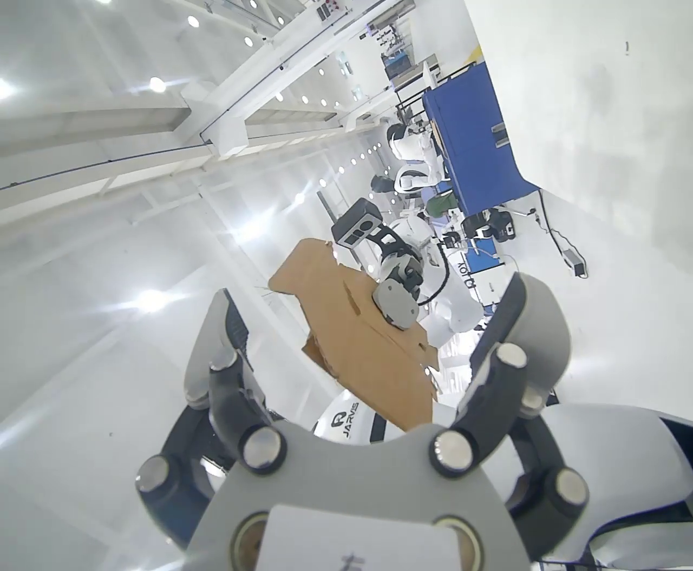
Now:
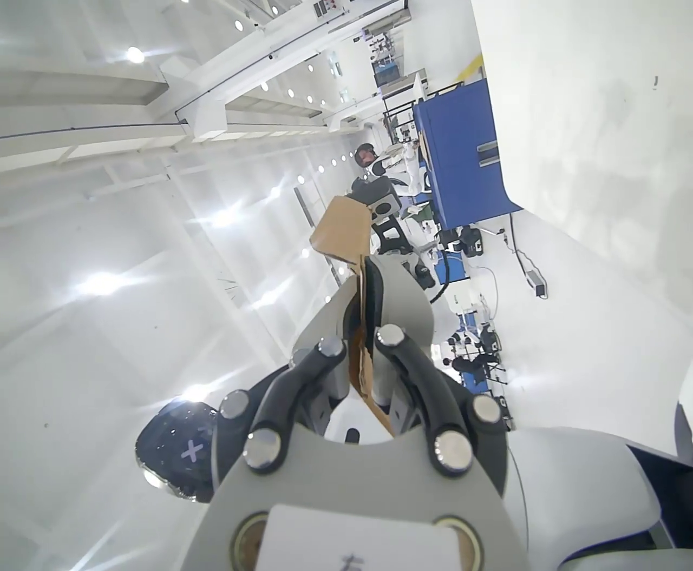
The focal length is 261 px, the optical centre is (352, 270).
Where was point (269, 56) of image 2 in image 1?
[280, 67]
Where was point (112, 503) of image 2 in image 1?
hidden
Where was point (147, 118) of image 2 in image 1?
[175, 142]
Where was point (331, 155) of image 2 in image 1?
[350, 155]
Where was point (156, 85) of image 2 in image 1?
[179, 111]
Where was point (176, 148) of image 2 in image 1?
[205, 168]
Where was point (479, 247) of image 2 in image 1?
[511, 231]
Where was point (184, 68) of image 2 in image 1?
[203, 91]
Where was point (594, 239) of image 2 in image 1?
[603, 210]
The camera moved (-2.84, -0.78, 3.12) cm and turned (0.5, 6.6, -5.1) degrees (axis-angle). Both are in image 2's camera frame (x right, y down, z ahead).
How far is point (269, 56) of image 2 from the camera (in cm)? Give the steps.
In image 1: (280, 67)
Lens distortion: too large to triangulate
Depth ≈ 345.8 cm
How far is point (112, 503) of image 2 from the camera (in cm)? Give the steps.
In image 1: hidden, so can't triangulate
Depth ≈ 226.1 cm
